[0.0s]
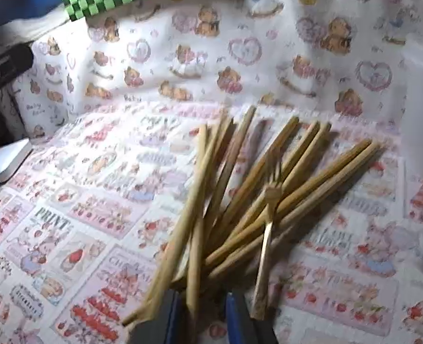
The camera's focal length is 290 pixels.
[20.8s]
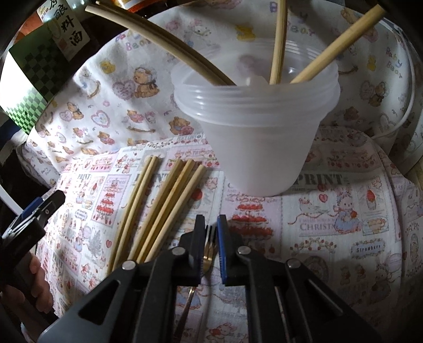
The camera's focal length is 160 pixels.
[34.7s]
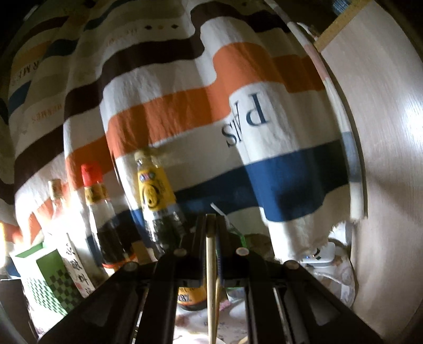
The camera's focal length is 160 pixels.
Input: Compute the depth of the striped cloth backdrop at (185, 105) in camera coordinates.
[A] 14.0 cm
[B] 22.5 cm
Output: B
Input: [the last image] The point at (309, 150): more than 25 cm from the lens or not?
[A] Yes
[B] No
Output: B
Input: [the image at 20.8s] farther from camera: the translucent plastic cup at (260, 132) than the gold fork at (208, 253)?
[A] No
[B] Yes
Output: A
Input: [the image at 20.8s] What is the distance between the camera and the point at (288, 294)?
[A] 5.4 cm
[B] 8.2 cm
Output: A
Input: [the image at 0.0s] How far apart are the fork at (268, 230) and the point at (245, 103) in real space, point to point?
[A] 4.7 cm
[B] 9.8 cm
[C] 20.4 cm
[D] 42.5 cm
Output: C
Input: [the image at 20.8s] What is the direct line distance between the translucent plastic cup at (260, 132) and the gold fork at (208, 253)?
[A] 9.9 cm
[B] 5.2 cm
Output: A
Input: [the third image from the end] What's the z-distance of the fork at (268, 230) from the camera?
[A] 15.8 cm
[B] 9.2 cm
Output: A
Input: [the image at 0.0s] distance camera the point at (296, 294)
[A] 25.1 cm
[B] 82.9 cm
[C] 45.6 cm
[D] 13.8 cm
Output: D
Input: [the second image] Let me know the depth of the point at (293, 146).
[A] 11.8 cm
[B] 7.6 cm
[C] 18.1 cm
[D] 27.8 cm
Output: B
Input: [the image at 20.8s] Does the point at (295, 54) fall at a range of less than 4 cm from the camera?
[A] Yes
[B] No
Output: B
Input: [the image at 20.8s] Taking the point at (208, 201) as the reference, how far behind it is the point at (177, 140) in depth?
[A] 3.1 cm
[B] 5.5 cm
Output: B
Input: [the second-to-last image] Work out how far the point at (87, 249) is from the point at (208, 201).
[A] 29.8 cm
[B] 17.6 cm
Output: B
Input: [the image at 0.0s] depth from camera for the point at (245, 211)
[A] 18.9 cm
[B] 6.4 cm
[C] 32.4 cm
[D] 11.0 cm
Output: A
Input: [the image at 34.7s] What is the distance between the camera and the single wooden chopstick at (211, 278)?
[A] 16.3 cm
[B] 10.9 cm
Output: B
